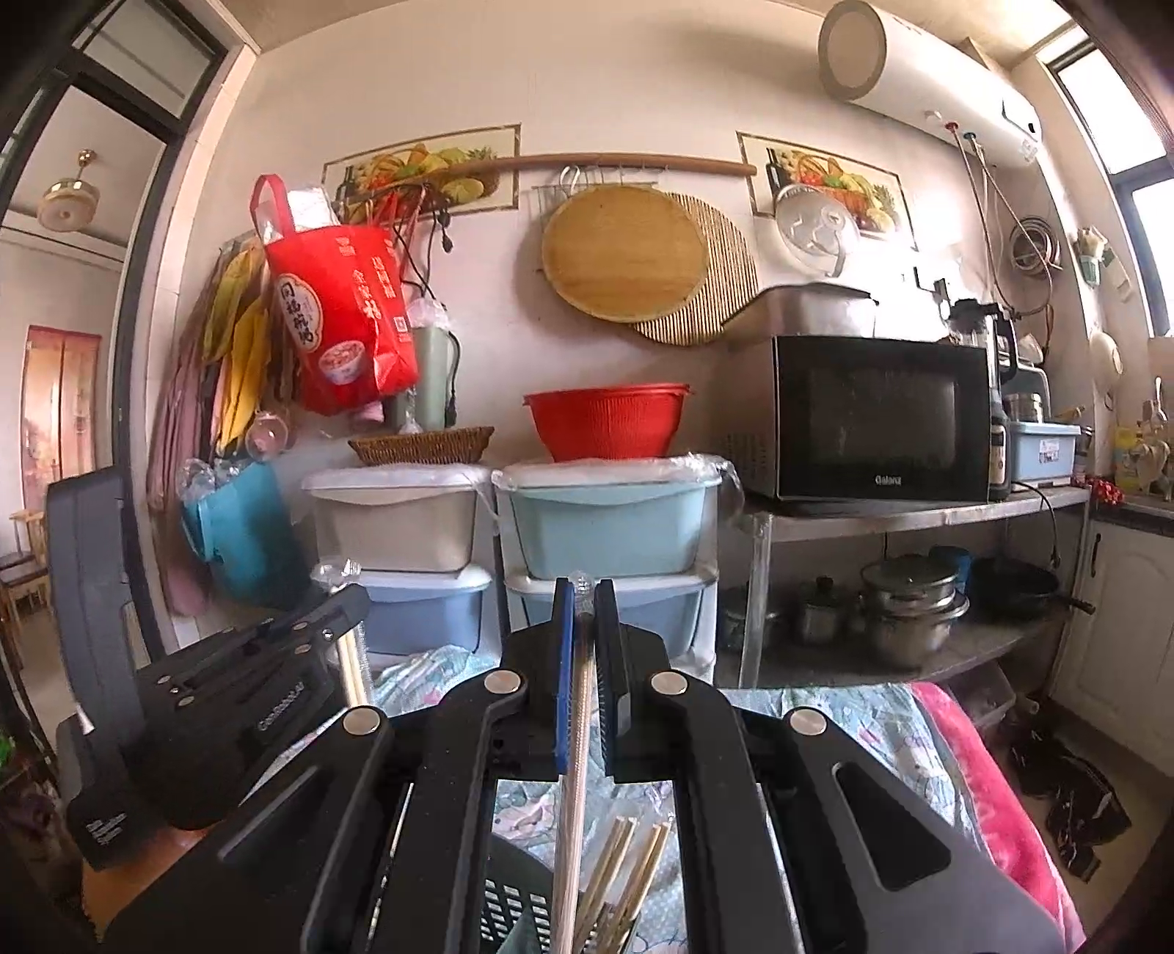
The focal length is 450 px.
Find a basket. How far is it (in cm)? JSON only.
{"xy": [629, 422], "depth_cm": 67.8}
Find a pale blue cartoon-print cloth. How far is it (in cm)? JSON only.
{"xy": [886, 720], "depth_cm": 39.6}
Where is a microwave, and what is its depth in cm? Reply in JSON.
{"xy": [821, 415], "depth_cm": 61.2}
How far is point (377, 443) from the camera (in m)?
0.721
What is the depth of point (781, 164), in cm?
92.4
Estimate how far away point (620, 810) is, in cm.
34.1
